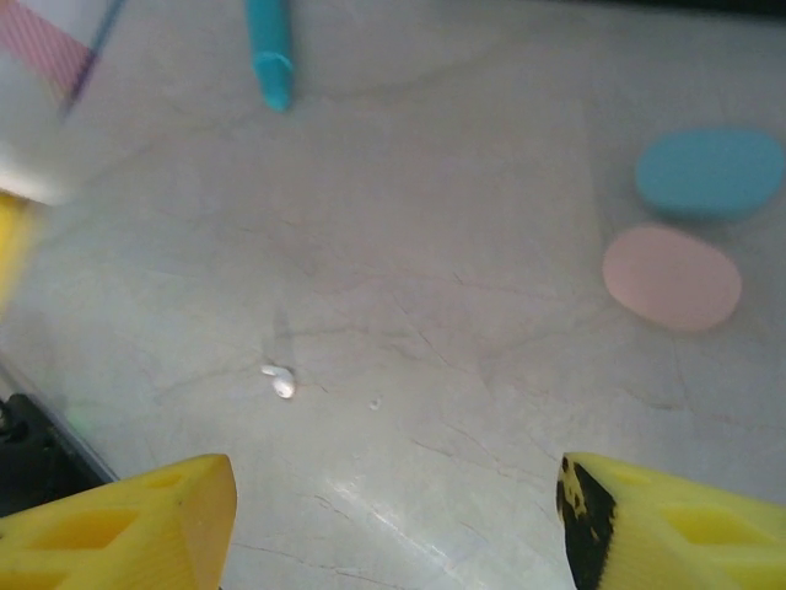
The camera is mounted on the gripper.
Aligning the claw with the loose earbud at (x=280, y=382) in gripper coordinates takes 7.6cm left and 12.8cm down.
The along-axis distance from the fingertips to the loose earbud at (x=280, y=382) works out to 20.4cm.
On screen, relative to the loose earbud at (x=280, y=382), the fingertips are lower.
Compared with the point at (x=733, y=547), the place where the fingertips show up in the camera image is higher.
